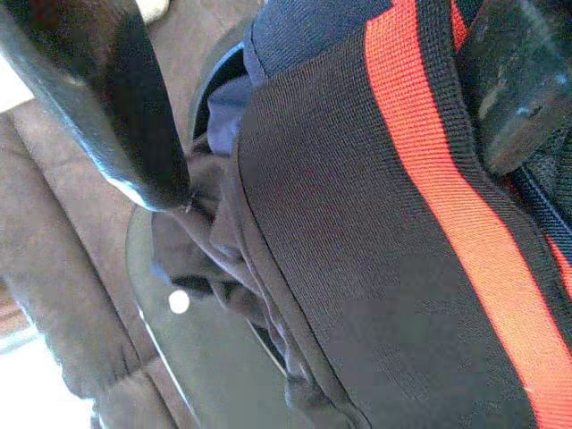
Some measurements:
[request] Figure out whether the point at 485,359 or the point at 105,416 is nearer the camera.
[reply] The point at 485,359
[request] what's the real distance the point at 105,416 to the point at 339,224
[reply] Roughly 100.8 cm
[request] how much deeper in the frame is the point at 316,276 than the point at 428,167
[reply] Roughly 3.0 cm
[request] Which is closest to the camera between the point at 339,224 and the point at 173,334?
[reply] The point at 339,224
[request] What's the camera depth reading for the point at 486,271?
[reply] Roughly 8.8 cm
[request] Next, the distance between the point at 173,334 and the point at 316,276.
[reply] Roughly 30.8 cm
